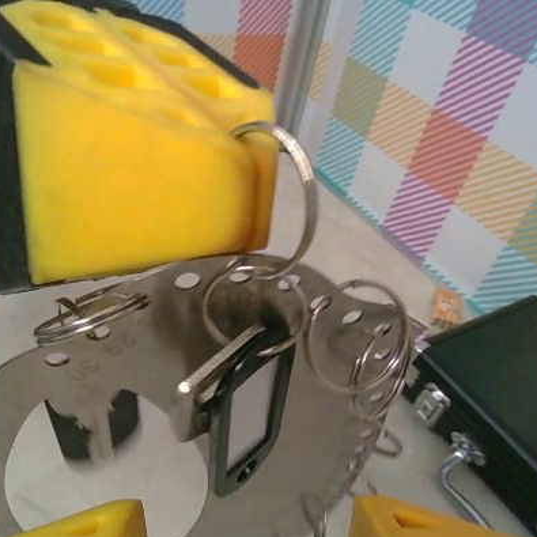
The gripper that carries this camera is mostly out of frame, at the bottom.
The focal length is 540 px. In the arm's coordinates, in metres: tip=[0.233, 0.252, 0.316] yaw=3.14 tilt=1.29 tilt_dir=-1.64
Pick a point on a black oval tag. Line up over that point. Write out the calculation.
Black oval tag: at (253, 408)
Going straight down, the gripper lands: below the picture
Offset right in the picture ≈ 0.000 m
Offset up in the picture ≈ 0.023 m
Picture right, in the arm's axes = (cos(yaw), sin(yaw)) = (cos(3.14), sin(3.14)) = (-1.000, 0.002)
Picture up, in the arm's axes = (-sin(yaw), cos(yaw)) = (-0.002, -1.000)
Move = offset right · picture right + offset up · picture up = 0.000 · (-1.000, 0.002) + 0.023 · (-0.002, -1.000) = (0.000, -0.023) m
Goal = tip + move = (0.233, 0.252) + (0.000, -0.023) = (0.233, 0.229) m
Length of the move = √(0.000² + (-0.023)²) = 0.023 m
Lined up to begin with (within 0.02 m)? 0.023 ≥ 0.02, so no
